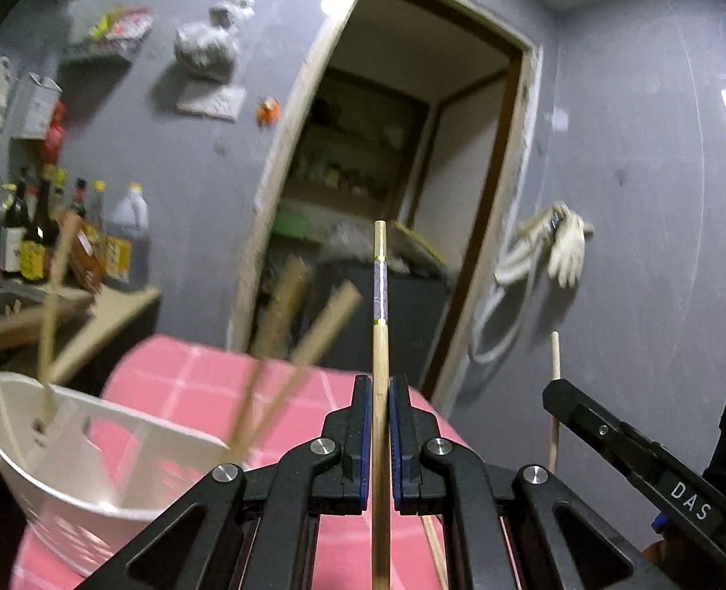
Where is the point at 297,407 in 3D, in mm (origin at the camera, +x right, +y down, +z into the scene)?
(-88, 148, 393)

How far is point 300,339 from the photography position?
68.05 inches

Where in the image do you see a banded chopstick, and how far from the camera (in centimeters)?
[380,349], 13.4 centimeters

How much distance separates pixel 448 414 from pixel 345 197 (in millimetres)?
1556

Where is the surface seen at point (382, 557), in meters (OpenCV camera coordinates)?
(0.006, 0.091, 0.081)

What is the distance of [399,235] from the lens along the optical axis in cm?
129.6

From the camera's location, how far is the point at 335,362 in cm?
127.5

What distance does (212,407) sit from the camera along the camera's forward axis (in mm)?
327

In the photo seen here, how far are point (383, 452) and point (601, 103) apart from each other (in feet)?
3.864

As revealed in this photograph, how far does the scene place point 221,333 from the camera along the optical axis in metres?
0.781

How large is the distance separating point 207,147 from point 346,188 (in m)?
1.465

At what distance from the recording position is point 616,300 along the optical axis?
0.613 metres

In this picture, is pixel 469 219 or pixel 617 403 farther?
pixel 469 219

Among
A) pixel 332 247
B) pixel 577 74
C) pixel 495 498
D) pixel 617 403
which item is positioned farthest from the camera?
pixel 332 247

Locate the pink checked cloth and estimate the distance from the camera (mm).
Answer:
(211, 369), 406 mm

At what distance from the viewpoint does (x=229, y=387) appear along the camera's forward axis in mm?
380

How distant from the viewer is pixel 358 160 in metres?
2.033

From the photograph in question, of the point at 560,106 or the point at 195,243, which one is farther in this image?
the point at 560,106

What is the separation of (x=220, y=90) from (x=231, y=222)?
1.177ft
